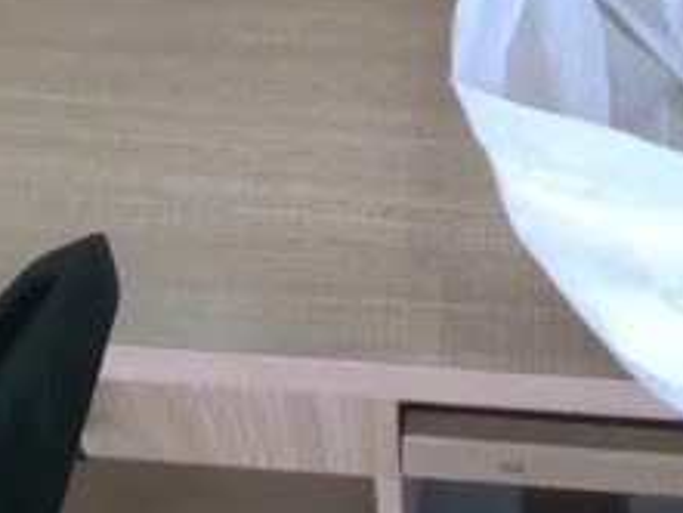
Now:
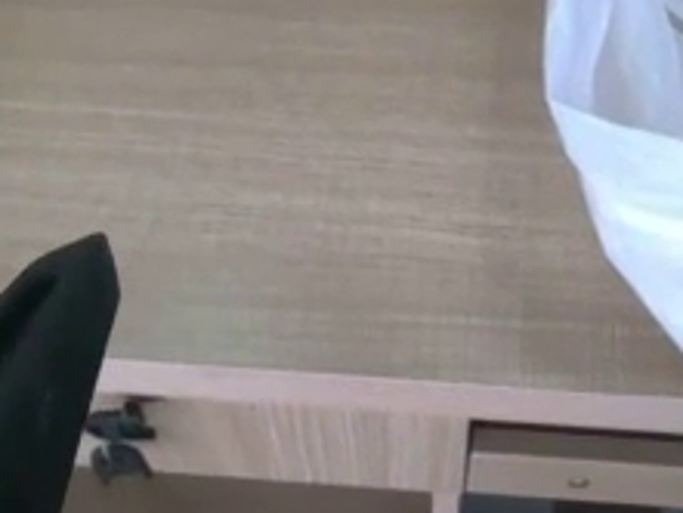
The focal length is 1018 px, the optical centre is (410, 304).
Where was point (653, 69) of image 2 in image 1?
[575, 56]
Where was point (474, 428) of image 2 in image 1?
[403, 410]
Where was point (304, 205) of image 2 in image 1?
[232, 189]
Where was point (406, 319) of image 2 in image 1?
[328, 301]
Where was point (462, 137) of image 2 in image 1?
[391, 123]
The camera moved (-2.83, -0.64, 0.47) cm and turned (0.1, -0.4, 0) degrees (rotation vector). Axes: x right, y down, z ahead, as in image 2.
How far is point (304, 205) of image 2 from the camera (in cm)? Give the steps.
Same point in image 1: (232, 189)
Lens distortion: small
Corrected for the turn = (232, 189) rotated by (-0.1, 0.4, 0) degrees = (239, 191)
Parallax in x = 239 - 304 = -65 px
Pixels from centre = 239 - 410 = -171 px
Depth = (focal length * move right - pixels from centre * move ahead) / parallax = (1018 * (-2.83) - (-171) * 0.47) / (-65) = (-2880.94 - (-80.37)) / (-65) = -2800.57 / (-65) = 43.1 cm
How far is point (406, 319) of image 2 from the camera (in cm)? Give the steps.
Same point in image 1: (328, 301)
Lens distortion: small
Corrected for the turn = (328, 301) rotated by (-0.1, 0.4, 0) degrees = (335, 303)
Parallax in x = 335 - 406 = -71 px
Pixels from centre = 335 - 410 = -75 px
Depth = (focal length * move right - pixels from centre * move ahead) / parallax = (1018 * (-2.83) - (-75) * 0.47) / (-71) = (-2880.94 - (-35.25)) / (-71) = -2845.69 / (-71) = 40.1 cm
